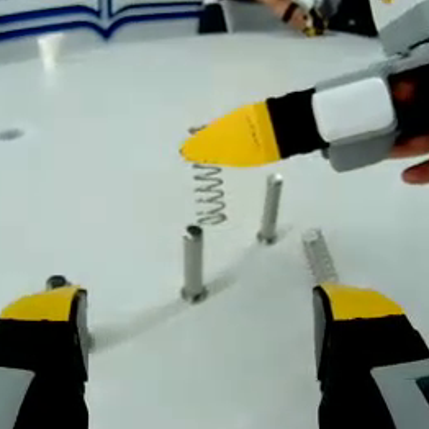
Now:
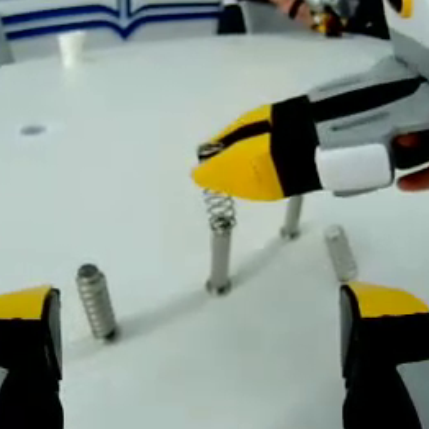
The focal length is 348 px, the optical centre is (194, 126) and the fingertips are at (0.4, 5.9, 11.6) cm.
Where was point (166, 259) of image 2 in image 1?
[141, 266]
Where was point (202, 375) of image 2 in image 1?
[178, 384]
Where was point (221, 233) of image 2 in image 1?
[193, 239]
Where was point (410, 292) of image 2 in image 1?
[382, 293]
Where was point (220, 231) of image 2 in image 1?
[192, 238]
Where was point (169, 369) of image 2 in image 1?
[145, 377]
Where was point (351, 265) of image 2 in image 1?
[330, 269]
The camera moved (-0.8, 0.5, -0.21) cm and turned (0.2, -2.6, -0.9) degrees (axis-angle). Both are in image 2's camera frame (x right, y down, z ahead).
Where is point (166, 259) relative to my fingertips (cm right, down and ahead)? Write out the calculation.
Match in image 1: (141, 266)
Lens distortion: too large to triangulate
Depth by eye ≈ 24.4 cm
Right of the camera ≈ -2.1 cm
Down from the camera ≈ 9.9 cm
From the fingertips = (right, down, depth) − fingertips = (-2.1, 9.9, 24.4) − (0.4, 5.9, 11.6) = (-2.5, 4.0, 12.8) cm
Between the fingers? no
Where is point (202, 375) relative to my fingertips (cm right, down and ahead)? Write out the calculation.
Match in image 1: (178, 384)
Lens distortion: too large to triangulate
Depth by eye ≈ 15.4 cm
Right of the camera ≈ 0.4 cm
Down from the camera ≈ 13.6 cm
From the fingertips = (right, down, depth) − fingertips = (0.4, 13.6, 15.4) − (0.4, 5.9, 11.6) = (0.0, 7.7, 3.8) cm
Between the fingers? no
